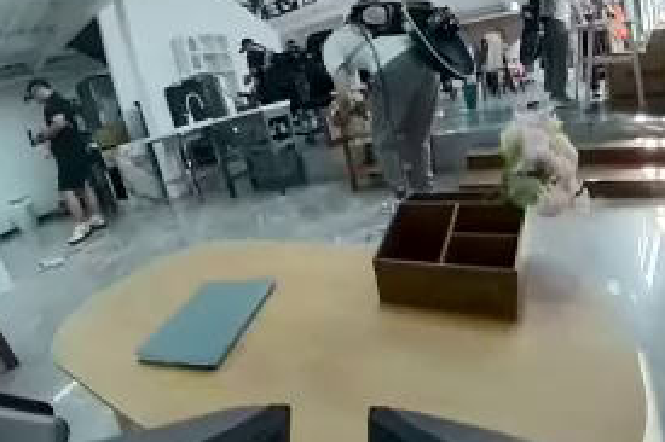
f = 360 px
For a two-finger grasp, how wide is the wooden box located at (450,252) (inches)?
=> 7.6
